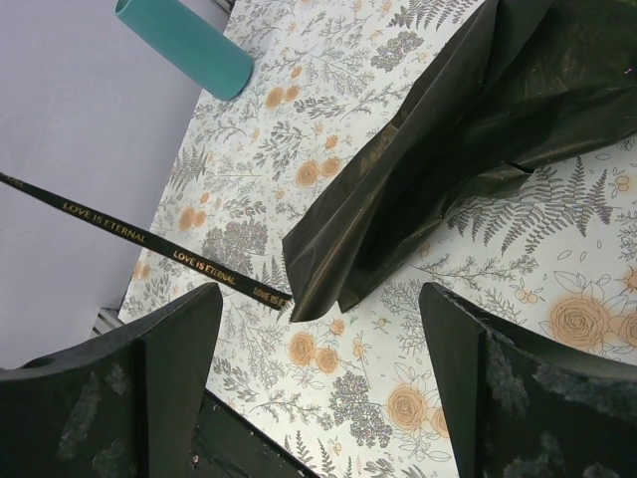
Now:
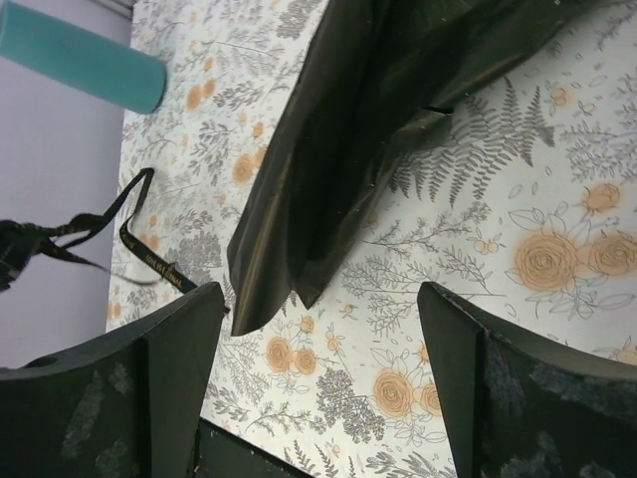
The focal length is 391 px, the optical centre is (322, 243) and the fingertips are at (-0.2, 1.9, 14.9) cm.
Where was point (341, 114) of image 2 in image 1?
[431, 149]
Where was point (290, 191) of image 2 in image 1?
[372, 204]
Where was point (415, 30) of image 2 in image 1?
[511, 95]
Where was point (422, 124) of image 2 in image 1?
[502, 175]
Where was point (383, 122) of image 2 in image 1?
[463, 165]
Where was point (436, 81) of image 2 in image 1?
[523, 143]
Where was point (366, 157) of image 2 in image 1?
[440, 191]
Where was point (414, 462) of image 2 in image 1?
[412, 475]
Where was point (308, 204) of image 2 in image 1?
[379, 219]
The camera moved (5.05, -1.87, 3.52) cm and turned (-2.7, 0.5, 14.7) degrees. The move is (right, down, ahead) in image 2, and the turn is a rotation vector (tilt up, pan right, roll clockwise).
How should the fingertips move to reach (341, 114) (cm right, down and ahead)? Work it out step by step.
In image 1: (431, 149)
Lens distortion: small
With the camera's turn undone = (431, 149) rotated by (2.7, -0.5, -14.7) degrees = (399, 105)
Shift in x = 399 − 341 = 58 px
Pixels from centre = 399 − 322 = 77 px
Depth = (focal length × move right − pixels from centre × move ahead) ÷ shift = (391 × 5.05 − 77 × 3.52) ÷ 58 = (1974.55 − 271.04) ÷ 58 = 1703.51 ÷ 58 = 29.4 cm
Right of the camera = (x − centre x) × depth ÷ focal length = (341 − 322) × 29.4 ÷ 391 = 1.4 cm
Down from the camera = (y − centre y) × depth ÷ focal length = (114 − 243) × 29.4 ÷ 391 = -9.7 cm
From the fingertips = (right, down, depth) − fingertips = (1.4, -9.7, 29.4) − (-0.2, 1.9, 14.9) = (1.6, -11.6, 14.5) cm
Between the fingers? no
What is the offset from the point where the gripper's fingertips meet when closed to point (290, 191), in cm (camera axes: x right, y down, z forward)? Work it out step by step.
In image 1: (372, 204)
Lens distortion: small
With the camera's turn undone = (372, 204) rotated by (2.7, -0.5, -14.7) degrees = (355, 174)
Shift in x = 355 − 290 = 65 px
Pixels from centre = 355 − 322 = 33 px
Depth = (focal length × move right − pixels from centre × move ahead) ÷ shift = (391 × 5.05 − 33 × 3.52) ÷ 65 = (1974.55 − 116.16) ÷ 65 = 1858.39 ÷ 65 = 28.6 cm
Right of the camera = (x − centre x) × depth ÷ focal length = (290 − 322) × 28.6 ÷ 391 = -2.3 cm
Down from the camera = (y − centre y) × depth ÷ focal length = (191 − 243) × 28.6 ÷ 391 = -3.8 cm
From the fingertips = (right, down, depth) − fingertips = (-2.3, -3.8, 28.6) − (-0.2, 1.9, 14.9) = (-2.1, -5.7, 13.7) cm
Between the fingers? no
